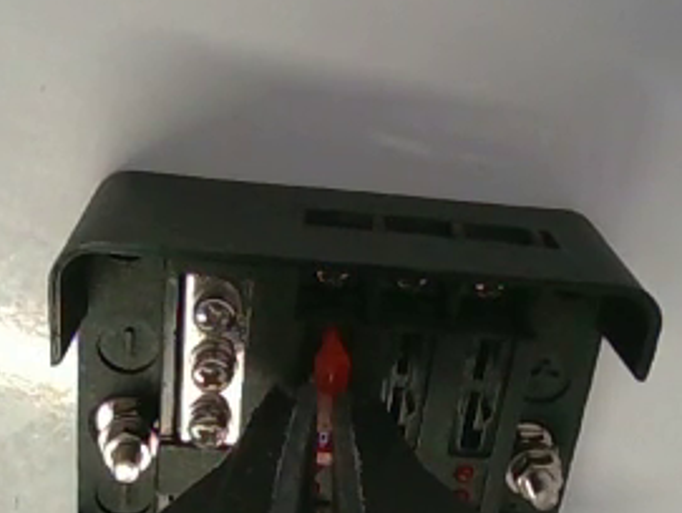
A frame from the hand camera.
Straight-line distance, the surface at (268,116) to the surface at (31,484): 8.6 cm.
Judging by eye, the surface at (303,486) is 10.0 cm from the camera.
Straight-line distance, the surface at (497,370) to the surface at (512,360): 0.3 cm.
